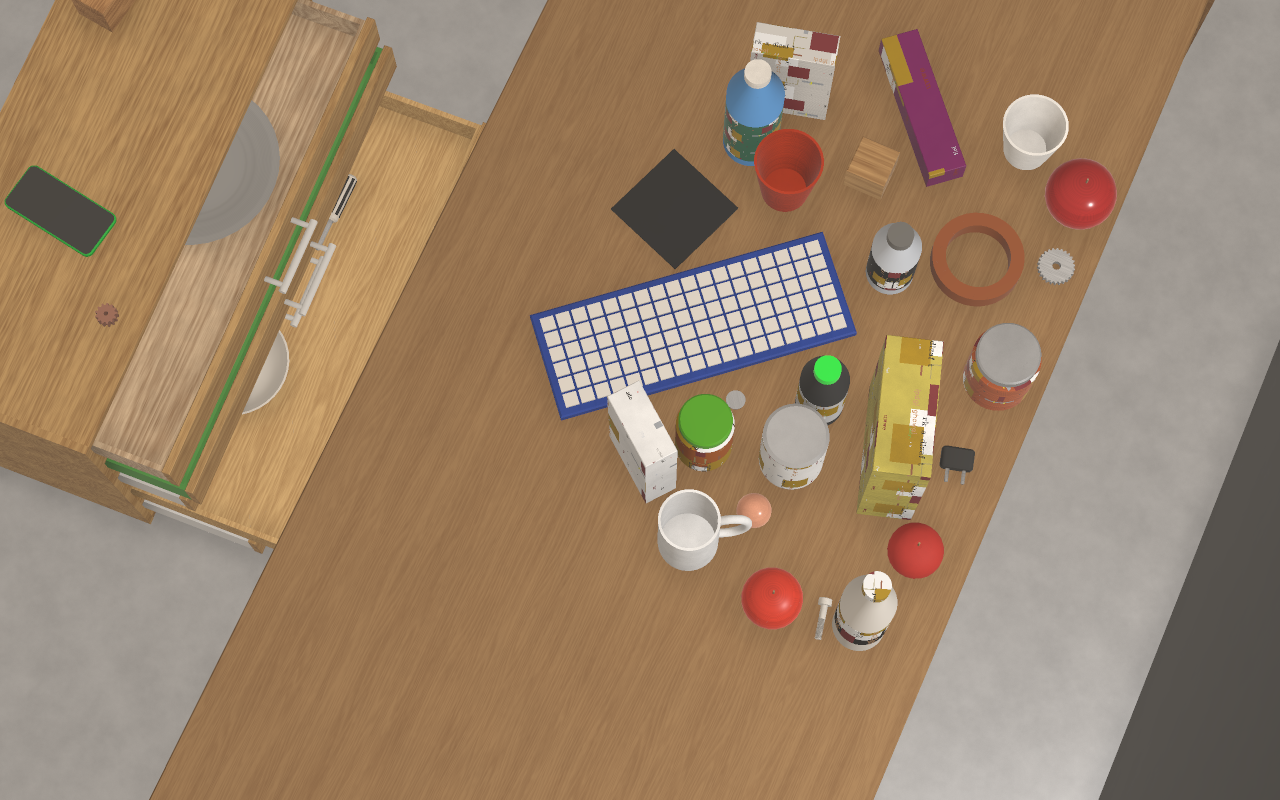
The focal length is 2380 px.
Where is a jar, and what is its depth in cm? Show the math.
Pixel: (704, 432)
Endpoints: (675, 432), (733, 432)
Size in pixels = 733 - 675 = 58 px
Actual size ≈ 6.4 cm
Depth = focal length · actual size / size in pixels = 2380 · 6.4 / 58 = 262.6 cm
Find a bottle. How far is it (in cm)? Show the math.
Pixel: (864, 611)
Endpoints: (841, 598), (890, 622)
Size in pixels = √((890 - 841)² + (622 - 598)²) = 55 px
Actual size ≈ 5.8 cm
Depth = focal length · actual size / size in pixels = 2380 · 5.8 / 55 = 251.0 cm
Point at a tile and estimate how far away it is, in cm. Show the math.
Pixel: (674, 208)
Endpoints: (644, 178), (705, 239)
Size in pixels = √((705 - 644)² + (239 - 178)²) = 86 px
Actual size ≈ 10.5 cm
Depth = focal length · actual size / size in pixels = 2380 · 10.5 / 86 = 290.6 cm
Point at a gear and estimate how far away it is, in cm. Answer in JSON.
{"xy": [1056, 259], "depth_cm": 279.6}
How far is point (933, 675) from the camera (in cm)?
358.0
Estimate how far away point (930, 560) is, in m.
2.655
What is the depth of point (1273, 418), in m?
3.420
